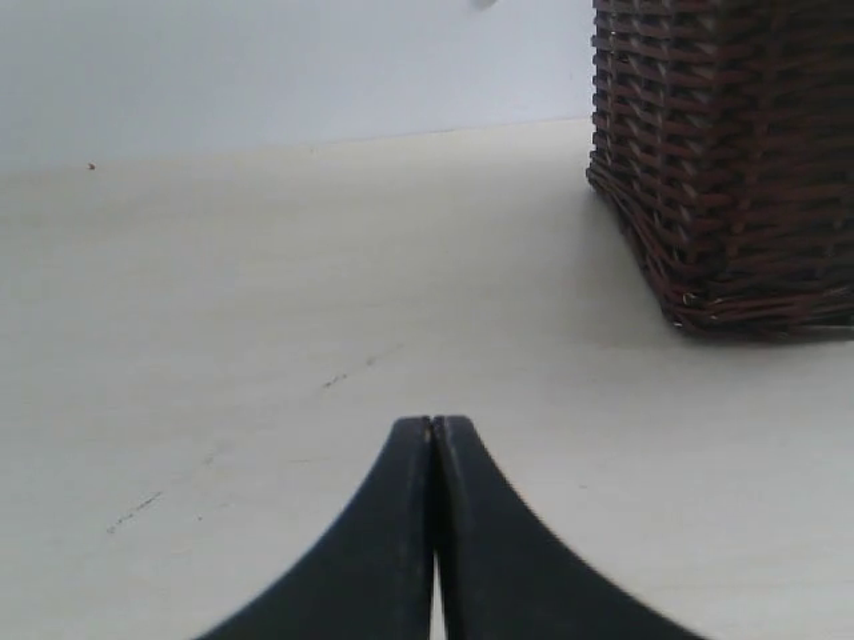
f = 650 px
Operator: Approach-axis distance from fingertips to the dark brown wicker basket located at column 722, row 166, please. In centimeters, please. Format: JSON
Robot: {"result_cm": 25.1}
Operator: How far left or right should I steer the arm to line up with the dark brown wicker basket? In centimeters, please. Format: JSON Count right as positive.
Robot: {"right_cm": 15.6}
